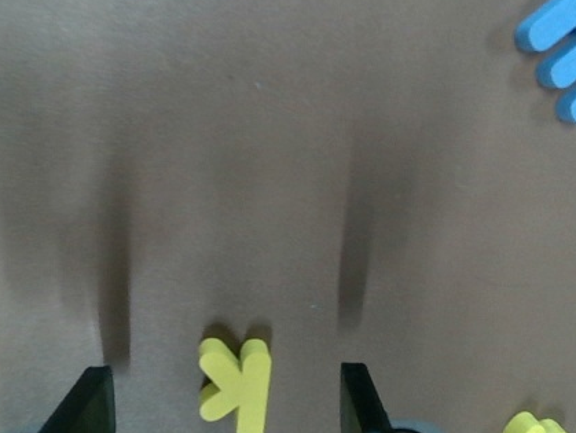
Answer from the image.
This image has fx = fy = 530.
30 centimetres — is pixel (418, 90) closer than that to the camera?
Yes.
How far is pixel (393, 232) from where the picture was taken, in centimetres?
Around 17.1 centimetres.
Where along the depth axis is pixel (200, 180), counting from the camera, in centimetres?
Around 15.4 centimetres.
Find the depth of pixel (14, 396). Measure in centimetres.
Around 16.0 centimetres.
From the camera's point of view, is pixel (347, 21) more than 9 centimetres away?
Yes.
